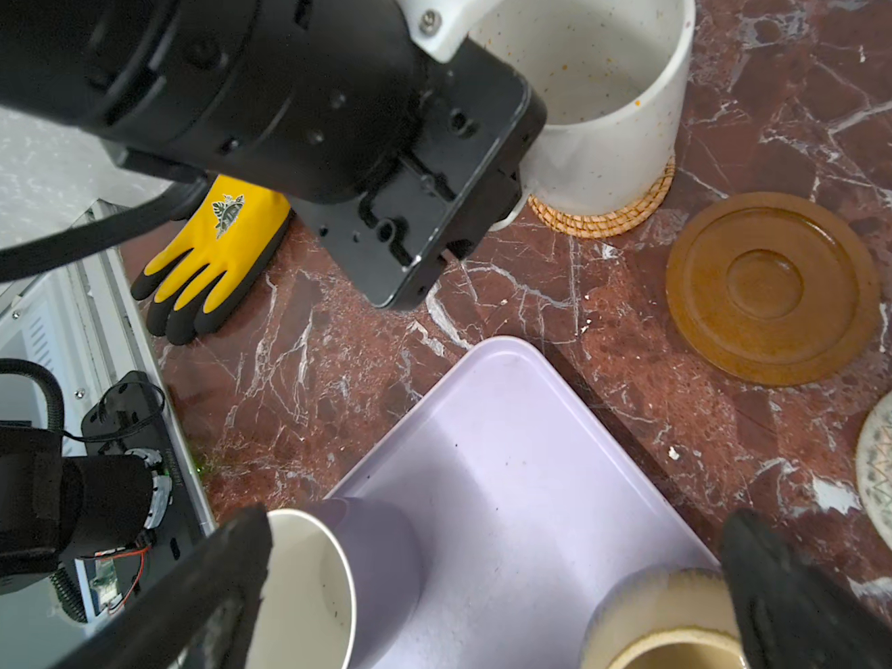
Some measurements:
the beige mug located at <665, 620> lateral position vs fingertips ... 67 millimeters to the right
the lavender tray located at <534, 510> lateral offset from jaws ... 26 millimeters to the right
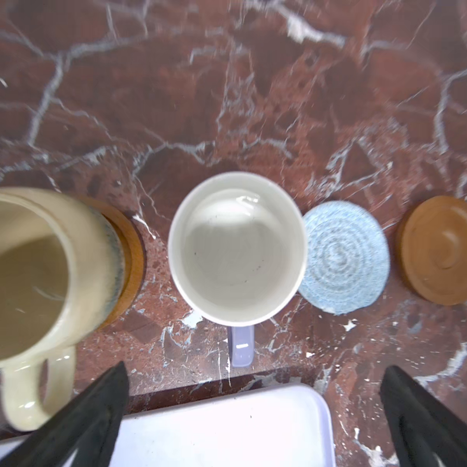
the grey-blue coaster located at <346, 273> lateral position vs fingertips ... 95 millimeters to the right
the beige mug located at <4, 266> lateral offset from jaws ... 182 millimeters to the left
